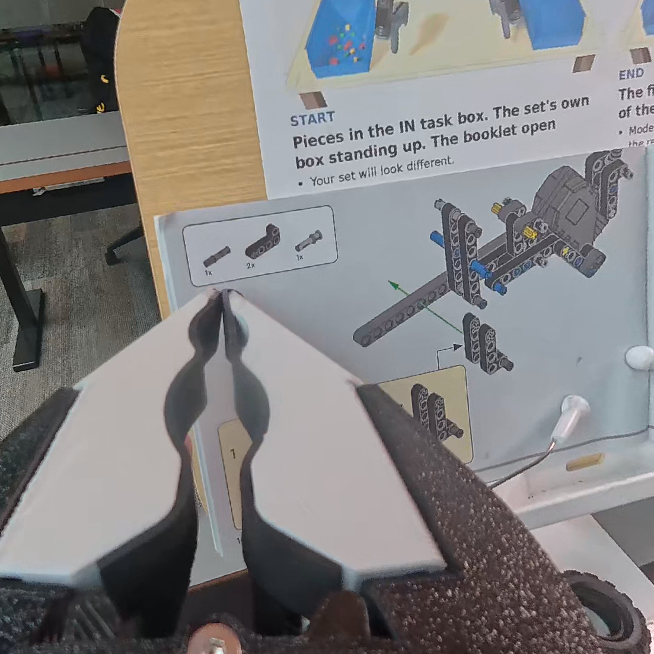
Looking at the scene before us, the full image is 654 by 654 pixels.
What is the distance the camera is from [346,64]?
0.171m

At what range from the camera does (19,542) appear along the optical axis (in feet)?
0.191

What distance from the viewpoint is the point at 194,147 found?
0.514 feet

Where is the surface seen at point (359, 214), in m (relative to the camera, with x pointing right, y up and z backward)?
(0.009, 0.040, -0.179)

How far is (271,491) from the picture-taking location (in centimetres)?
7.3

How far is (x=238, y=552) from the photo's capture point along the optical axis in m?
0.171

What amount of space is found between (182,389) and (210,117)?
105mm

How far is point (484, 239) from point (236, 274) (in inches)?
3.86

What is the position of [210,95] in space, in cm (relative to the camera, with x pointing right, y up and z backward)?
(-4.0, 7.7, -15.7)

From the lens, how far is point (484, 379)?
0.207m

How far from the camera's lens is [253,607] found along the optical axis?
0.315 m

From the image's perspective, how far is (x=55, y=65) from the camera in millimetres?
2779

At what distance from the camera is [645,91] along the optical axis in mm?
216

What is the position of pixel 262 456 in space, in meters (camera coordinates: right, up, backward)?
(-0.012, -0.022, -0.079)
